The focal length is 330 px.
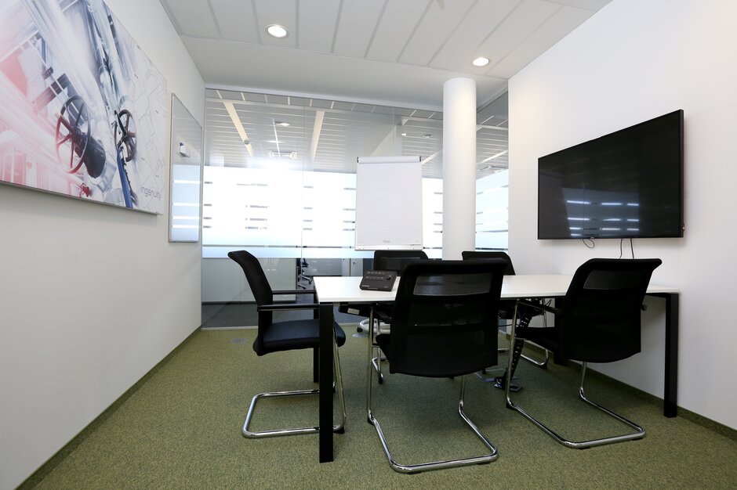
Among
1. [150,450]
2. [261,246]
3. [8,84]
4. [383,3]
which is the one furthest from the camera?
[261,246]

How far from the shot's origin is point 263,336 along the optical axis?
1979 millimetres

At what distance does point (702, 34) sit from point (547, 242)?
1.85 meters

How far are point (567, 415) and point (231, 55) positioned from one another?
4.41 m

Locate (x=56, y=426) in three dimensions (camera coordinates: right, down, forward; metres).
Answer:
(-1.51, 0.88, 1.62)

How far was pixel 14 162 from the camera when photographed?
1.31 metres

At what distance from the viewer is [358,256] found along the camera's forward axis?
4.61 metres

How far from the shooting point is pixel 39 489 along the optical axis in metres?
1.44

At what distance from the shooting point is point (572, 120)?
121 inches

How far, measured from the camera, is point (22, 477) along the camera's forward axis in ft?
4.64

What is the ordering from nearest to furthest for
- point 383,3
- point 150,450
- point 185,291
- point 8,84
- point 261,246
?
point 8,84 → point 150,450 → point 383,3 → point 185,291 → point 261,246

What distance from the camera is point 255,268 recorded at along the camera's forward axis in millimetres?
2227

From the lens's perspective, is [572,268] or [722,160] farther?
[572,268]

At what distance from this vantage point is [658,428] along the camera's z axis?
2.03m

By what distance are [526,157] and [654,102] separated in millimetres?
1337

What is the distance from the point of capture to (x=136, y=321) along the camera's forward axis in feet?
7.84

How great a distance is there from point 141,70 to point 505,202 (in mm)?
3904

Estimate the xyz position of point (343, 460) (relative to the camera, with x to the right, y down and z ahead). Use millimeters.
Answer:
(-128, 1088, 1680)

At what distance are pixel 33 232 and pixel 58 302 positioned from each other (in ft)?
1.20

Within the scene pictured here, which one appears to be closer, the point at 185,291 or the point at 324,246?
the point at 185,291

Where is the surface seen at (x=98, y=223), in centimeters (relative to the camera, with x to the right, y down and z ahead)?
(-156, -12, 193)

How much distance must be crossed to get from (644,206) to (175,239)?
386 cm

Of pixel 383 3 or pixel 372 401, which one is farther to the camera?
pixel 383 3
